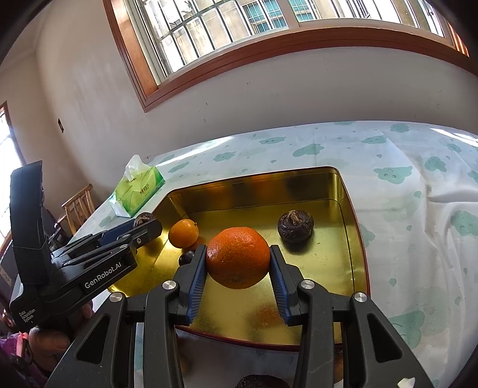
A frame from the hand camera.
### A hand reaching in from which edge of the photo is less likely to knock the wrinkled dark fruit near [145, 217], left or right?
Options: right | left
right

### Suppose the wrinkled dark fruit near [145, 217] is pushed on its left side, camera view. Does it slide toward the dark round fruit near [296, 224]?
Options: yes | no
yes

### For the dark round fruit near [296, 224] and the big orange near [238, 256] to be equally far from the camera by moving only the big orange near [238, 256], should the big orange near [238, 256] go toward the camera or away from the camera?
Options: toward the camera | away from the camera
away from the camera

### If a background remover erased everything farther away than the nearer of the big orange near [238, 256] and the wrinkled dark fruit near [145, 217], would the big orange near [238, 256] survive?
Options: yes | no
yes

### To widen the gap between the dark round fruit near [296, 224] and the smaller orange fruit near [183, 235], which way in the picture should the dark round fruit near [296, 224] be slid, right or left?
Options: left | right
right

